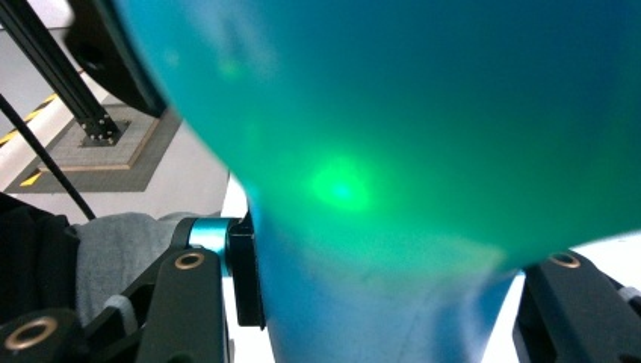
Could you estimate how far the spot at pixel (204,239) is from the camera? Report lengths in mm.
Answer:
I'd estimate 85mm.
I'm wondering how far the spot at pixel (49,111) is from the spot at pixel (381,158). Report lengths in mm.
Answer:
About 2355mm apart.
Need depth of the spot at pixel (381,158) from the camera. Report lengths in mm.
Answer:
48mm or so.
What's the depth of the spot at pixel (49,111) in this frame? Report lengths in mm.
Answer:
That's 1811mm.
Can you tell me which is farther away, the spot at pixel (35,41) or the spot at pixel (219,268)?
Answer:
I'd go with the spot at pixel (35,41).
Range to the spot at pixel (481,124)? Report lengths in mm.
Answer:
Estimated at 46mm.
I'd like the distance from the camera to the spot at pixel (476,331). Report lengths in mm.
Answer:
Close to 73mm.
